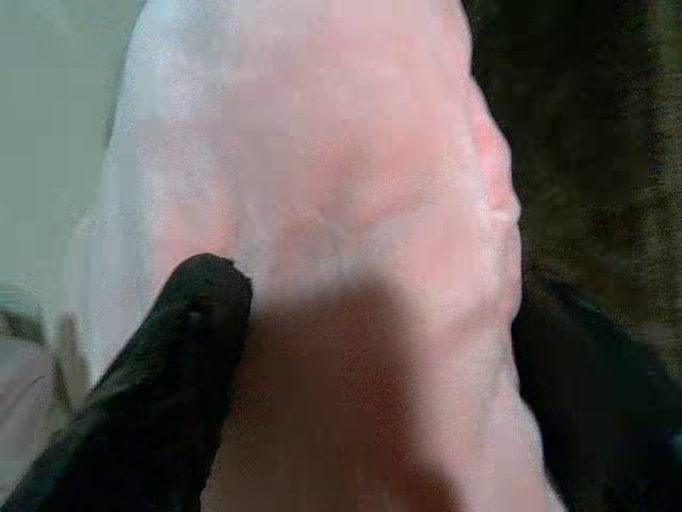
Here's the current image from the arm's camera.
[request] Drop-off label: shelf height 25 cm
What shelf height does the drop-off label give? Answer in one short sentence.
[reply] The label gives a shelf height of 25 cm.
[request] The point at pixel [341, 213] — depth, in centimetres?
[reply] 8.2cm.
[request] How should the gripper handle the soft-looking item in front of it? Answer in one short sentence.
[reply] Grip it gently and lift it slowly so it doesn't slip.
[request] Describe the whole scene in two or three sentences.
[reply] A pale pink, soft-looking item fills the middle of the view, with black gripper fingers on either side of it. The background is pale grey-green on the left and very dark on the right. The picture is blurry and grainy, so fine details are hard to make out.
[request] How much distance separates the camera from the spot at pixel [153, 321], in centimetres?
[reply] 7.1cm.
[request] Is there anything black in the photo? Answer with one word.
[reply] Yes
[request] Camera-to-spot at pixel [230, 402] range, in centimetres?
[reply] 8.3cm.
